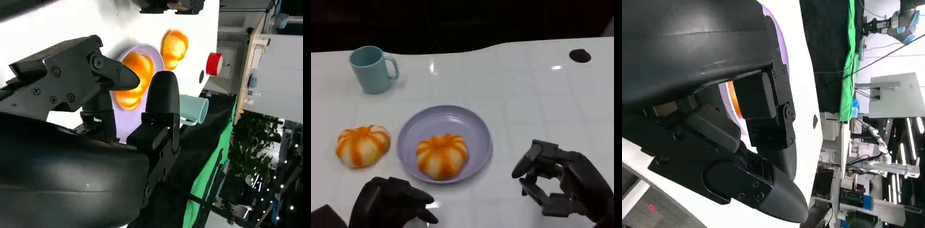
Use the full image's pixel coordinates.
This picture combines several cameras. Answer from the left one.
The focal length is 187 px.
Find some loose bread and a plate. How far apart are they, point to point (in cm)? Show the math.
Loose bread: at (174, 45), depth ≈ 42.4 cm
Plate: at (127, 126), depth ≈ 38.4 cm
Gap in the image plane ≈ 20.8 cm
Depth gap = 42.4 - 38.4 = 4.0 cm
Straight-line distance = √(gap in the image plane² + depth gap²) = √(20.8² + 4.0²) = 21.2 cm
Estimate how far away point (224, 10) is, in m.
2.094
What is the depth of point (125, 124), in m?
0.377
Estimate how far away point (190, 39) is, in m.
0.569
